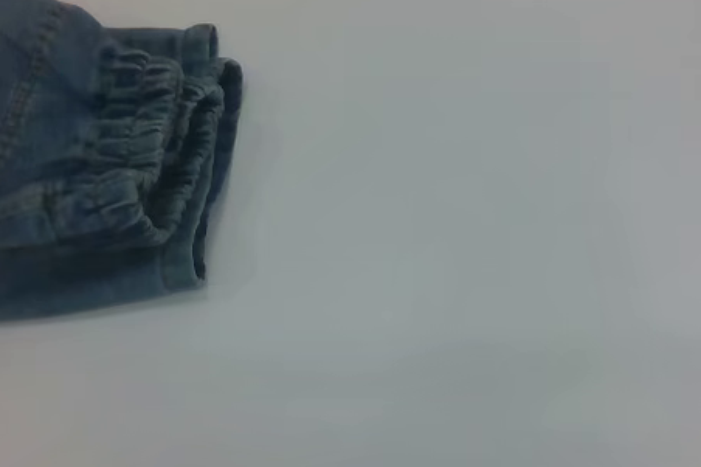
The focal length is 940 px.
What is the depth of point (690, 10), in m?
0.594
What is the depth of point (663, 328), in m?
0.469
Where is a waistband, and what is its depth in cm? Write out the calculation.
Location: (165, 145)
Opposite edges: (90, 136), (226, 166)
Size in pixels = sqrt((226 - 90)^2 + (166 - 136)^2) = 139 px
Actual size ≈ 7.7 cm
Depth = focal length * actual size / size in pixels = 940 * 7.7 / 139 = 52.1 cm
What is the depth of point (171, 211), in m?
0.484
